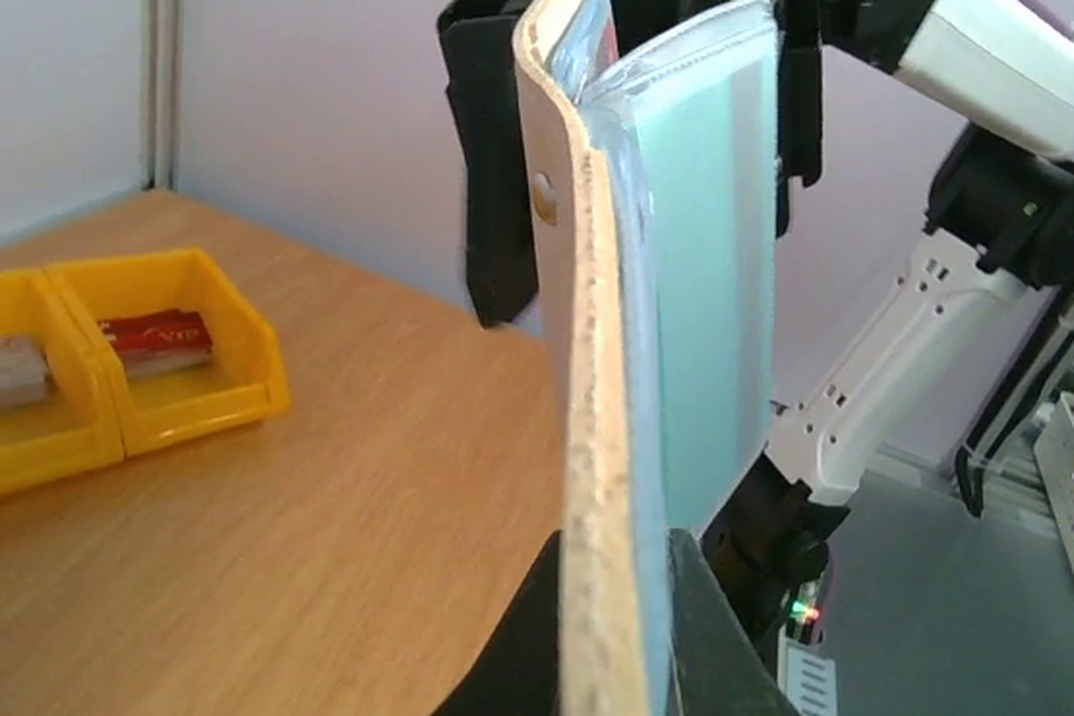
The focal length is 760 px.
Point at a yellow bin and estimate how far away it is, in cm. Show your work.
Location: (169, 409)
Edge pixels: (96, 359), (256, 313)
Span in the image = √((256 - 96)² + (359 - 313)²) = 166 px
Real span ≈ 12.0 cm
Depth = focal length · real span / span in the image = 760 · 12.0 / 166 = 54.9 cm
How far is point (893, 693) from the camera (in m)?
0.577
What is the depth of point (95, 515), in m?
0.510
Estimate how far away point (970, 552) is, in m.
0.753
